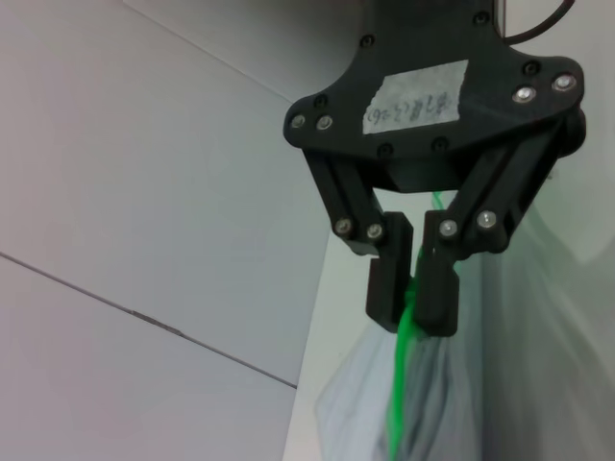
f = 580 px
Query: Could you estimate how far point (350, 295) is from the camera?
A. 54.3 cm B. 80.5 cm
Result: A
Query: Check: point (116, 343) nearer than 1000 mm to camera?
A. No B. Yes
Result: B
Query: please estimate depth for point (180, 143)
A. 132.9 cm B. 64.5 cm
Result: B
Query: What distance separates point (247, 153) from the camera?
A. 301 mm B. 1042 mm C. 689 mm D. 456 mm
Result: C
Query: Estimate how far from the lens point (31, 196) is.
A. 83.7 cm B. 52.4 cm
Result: B
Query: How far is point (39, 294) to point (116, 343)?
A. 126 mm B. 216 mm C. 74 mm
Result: C
